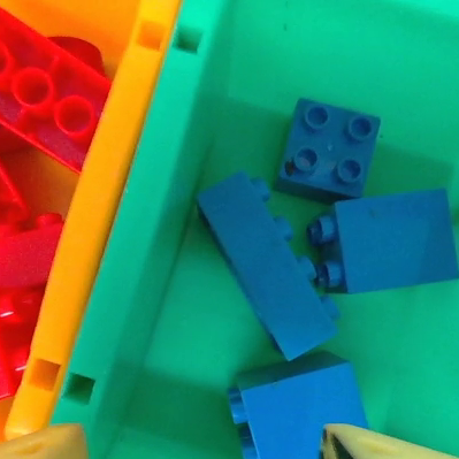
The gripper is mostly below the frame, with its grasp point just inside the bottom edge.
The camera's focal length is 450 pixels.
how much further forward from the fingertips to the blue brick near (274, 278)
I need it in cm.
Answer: 6.6
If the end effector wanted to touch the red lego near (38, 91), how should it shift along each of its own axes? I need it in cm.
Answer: left 5.4, up 6.2, forward 9.4
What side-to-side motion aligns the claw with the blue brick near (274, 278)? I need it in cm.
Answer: right 2.4
